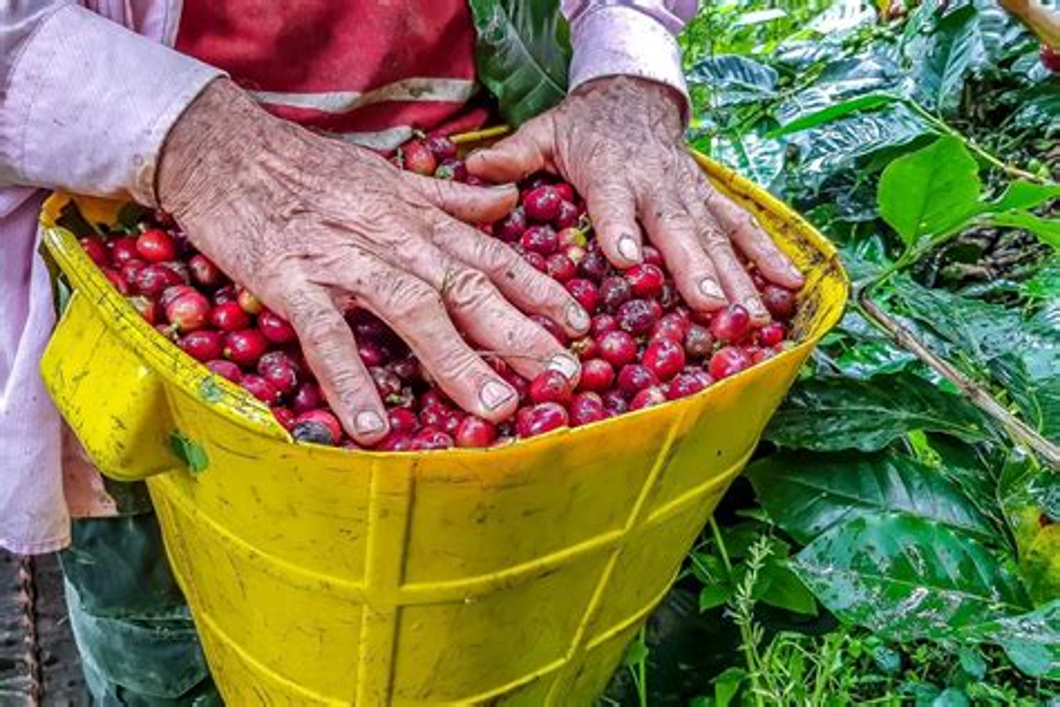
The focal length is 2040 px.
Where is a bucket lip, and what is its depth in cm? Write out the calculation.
Pixel: (271, 428)
Edges: (110, 327), (841, 307)
Apparent size = sqrt((841 - 110)^2 + (327 - 307)^2) = 731 px
True size: about 34.9 cm
Depth = focal length * true size / apparent size = 2040 * 34.9 / 731 = 97.4 cm
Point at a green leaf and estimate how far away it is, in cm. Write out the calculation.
Pixel: (859, 493)
Edges: (752, 482), (989, 520)
Apparent size = sqrt((989 - 752)^2 + (520 - 482)^2) = 240 px
True size: about 13.9 cm
Depth = focal length * true size / apparent size = 2040 * 13.9 / 240 = 118.2 cm
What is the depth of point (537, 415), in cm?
102.6
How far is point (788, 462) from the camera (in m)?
1.218
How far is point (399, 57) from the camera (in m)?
1.252
